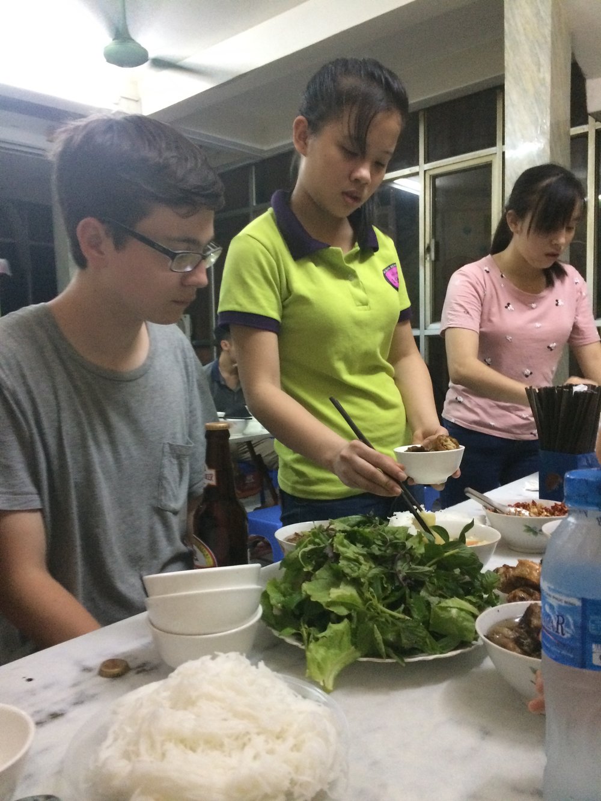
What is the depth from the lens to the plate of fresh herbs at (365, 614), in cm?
79.6
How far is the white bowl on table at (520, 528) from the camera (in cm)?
116.2
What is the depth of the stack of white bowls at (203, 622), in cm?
71.8
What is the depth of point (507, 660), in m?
0.65
